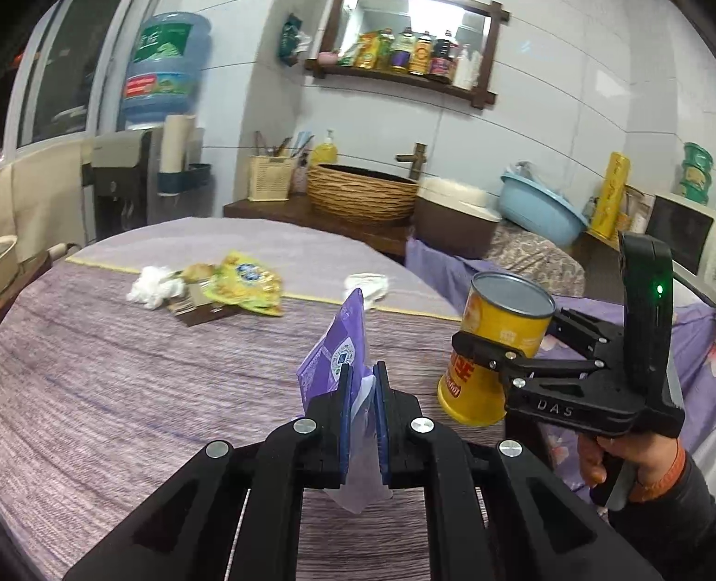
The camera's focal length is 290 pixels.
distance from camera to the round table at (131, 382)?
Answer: 20.5 cm from the camera.
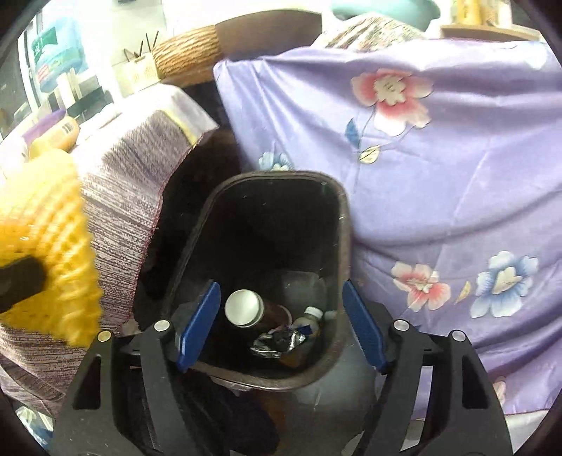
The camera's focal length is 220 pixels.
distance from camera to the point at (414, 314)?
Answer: 39.8 cm from the camera.
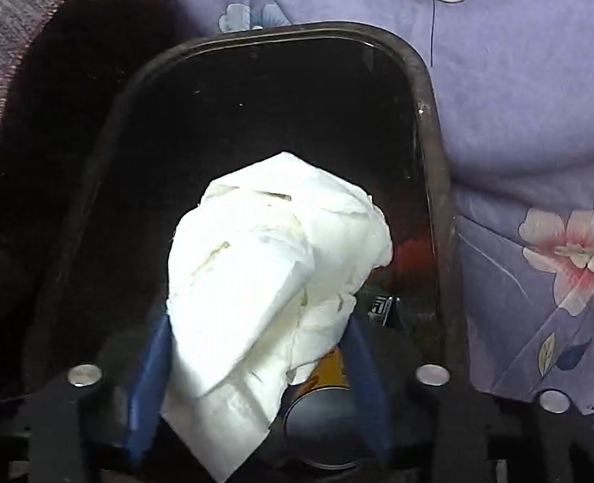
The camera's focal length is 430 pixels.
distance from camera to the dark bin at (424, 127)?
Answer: 21.7 cm from the camera.
